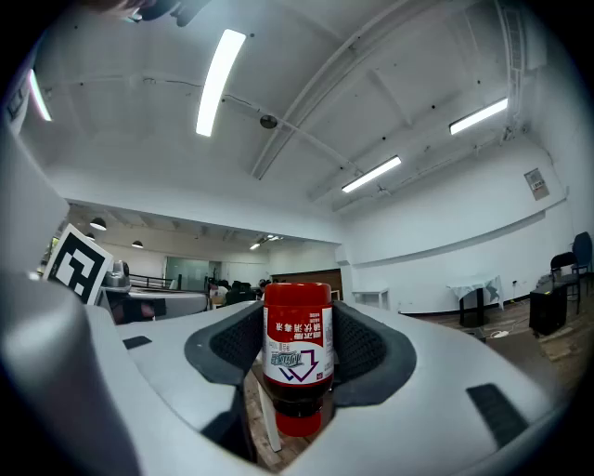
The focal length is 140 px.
The range from the camera to the point at (x=394, y=131) is 6.7 feet.
Seen from the camera, of the point at (x=321, y=153) and the point at (x=254, y=253) the further one is the point at (x=254, y=253).
The point at (x=405, y=303) appears at a camera distance of 9.4 feet.
Seen from the camera, the point at (x=336, y=170) lies at a depth of 10.7 feet.
